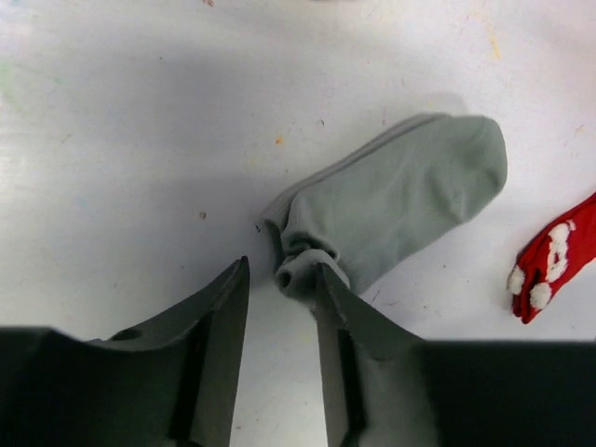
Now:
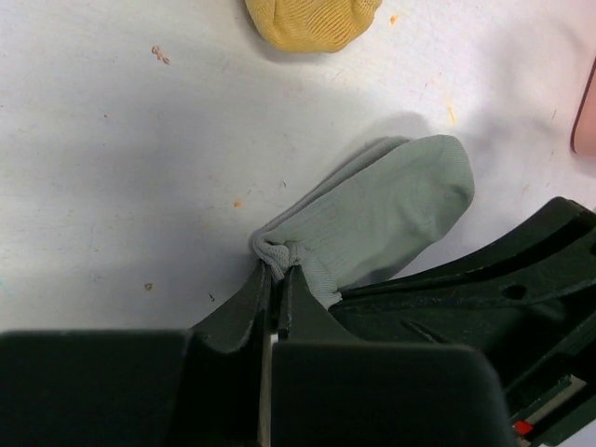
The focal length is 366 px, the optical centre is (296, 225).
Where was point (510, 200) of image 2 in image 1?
[560, 142]
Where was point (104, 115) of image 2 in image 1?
[159, 58]
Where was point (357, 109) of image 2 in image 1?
[393, 46]
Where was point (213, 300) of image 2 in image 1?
[259, 231]
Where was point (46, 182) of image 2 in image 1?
[114, 120]
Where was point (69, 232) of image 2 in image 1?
[135, 164]
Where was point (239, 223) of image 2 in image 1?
[281, 160]
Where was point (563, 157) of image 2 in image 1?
out of view
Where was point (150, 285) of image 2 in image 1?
[204, 214]
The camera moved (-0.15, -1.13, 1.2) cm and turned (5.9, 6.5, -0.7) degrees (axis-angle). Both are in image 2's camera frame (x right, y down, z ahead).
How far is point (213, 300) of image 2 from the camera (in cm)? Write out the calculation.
Same point in image 1: (259, 231)
Lens distortion: small
With the camera's turn undone = (259, 231) rotated by (-5.9, -6.5, 0.7) degrees = (216, 269)
Parallax in y = 269 - 300 = -31 px
Pixels from centre = 269 - 225 = 44 px
Depth = (focal length × move down - pixels from centre × move ahead) / parallax = (366 × (-1.13) - 44 × 1.2) / (-31) = (-413.58 - 52.8) / (-31) = -466.38 / (-31) = 15.0 cm
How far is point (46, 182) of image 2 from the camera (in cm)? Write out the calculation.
Same point in image 1: (114, 120)
Lens distortion: small
With the camera's turn undone = (114, 120) rotated by (-5.9, -6.5, 0.7) degrees = (66, 152)
Parallax in y = 152 - 182 = -30 px
Pixels from centre = 152 - 225 = -73 px
Depth = (focal length × move down - pixels from centre × move ahead) / parallax = (366 × (-1.13) - (-73) × 1.2) / (-30) = (-413.58 - (-87.6)) / (-30) = -325.98 / (-30) = 10.9 cm
